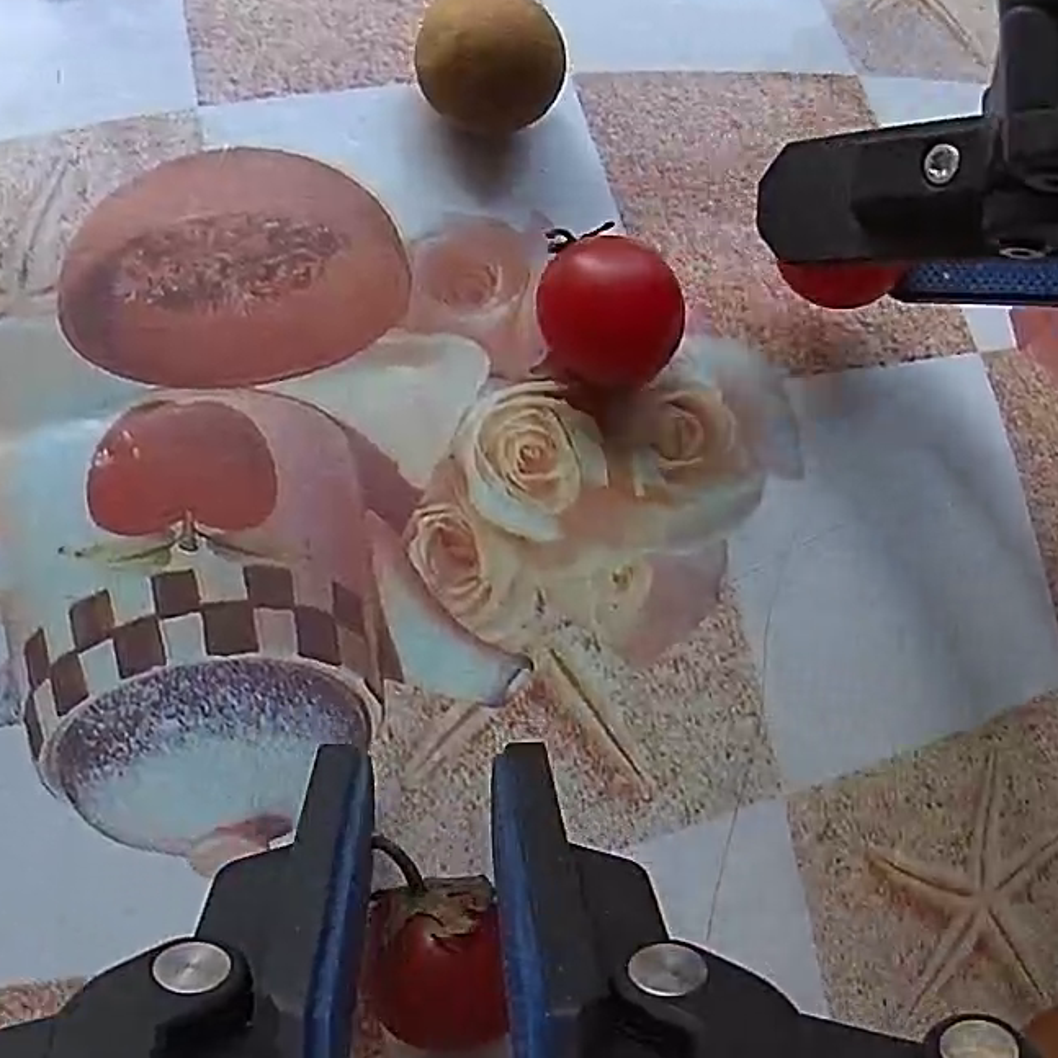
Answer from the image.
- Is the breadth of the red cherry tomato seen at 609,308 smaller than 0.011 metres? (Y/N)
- N.
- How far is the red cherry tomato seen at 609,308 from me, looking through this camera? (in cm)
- I'd say 14 centimetres.
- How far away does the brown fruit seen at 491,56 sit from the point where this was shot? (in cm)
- Roughly 14 centimetres from the viewpoint.
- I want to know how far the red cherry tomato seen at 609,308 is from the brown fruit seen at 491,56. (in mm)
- Around 44 millimetres.
